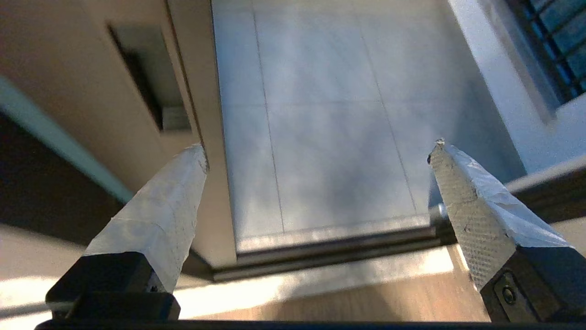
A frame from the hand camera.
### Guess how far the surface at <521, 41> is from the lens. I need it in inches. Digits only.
53.0

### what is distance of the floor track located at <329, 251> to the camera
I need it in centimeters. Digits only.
116.9

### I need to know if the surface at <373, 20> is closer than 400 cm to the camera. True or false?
True.

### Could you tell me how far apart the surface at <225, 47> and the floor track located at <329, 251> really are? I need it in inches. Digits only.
42.2

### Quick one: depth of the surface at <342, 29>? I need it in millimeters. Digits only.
1610

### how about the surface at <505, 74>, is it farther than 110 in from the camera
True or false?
False.

